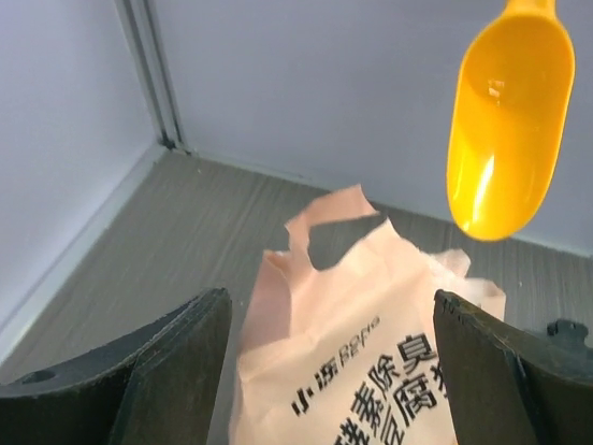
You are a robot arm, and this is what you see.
<question>Is the closest approach of the TCP's axis to the yellow scoop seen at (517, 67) within 2 inches? Return a boolean.</question>
<answer>False</answer>
<question>Please find the distance between the bag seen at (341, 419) and the gripper's fingertips. (Unit: inches)</question>
<answer>Around 4.0 inches</answer>
<question>how far in front of the tool tip is the yellow scoop, along the approach
(Unit: inches)</question>
<answer>Around 5.3 inches</answer>
